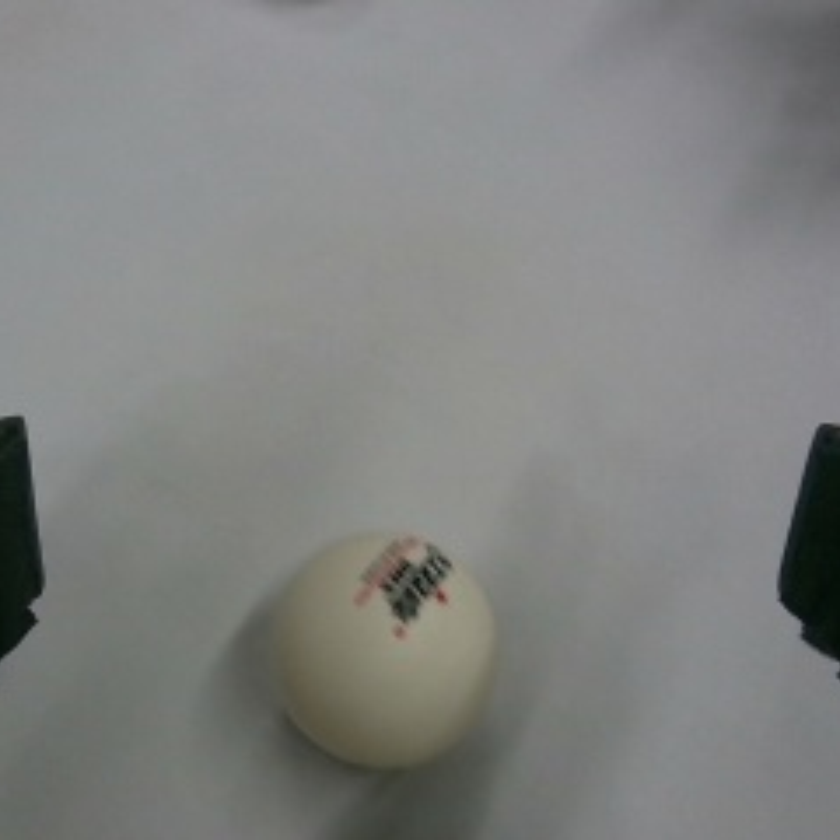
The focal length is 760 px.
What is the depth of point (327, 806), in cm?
14.1
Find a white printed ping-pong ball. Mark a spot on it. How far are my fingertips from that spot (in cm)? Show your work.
Where the fingertips would meet: pixel (404, 471), depth ≈ 11.4 cm
White printed ping-pong ball: pixel (383, 610), depth ≈ 11.9 cm
Ahead = object depth - fingertip depth = 11.9 - 11.4 = 0.5 cm
Right of the fingertips ≈ -0.3 cm
Down from the fingertips ≈ 2.2 cm
Total distance = √(ahead² + right² + down²) = √(0.5² + (-0.3)² + 2.2²) = 2.3 cm
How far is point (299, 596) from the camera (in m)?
0.128
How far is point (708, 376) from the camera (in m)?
0.196
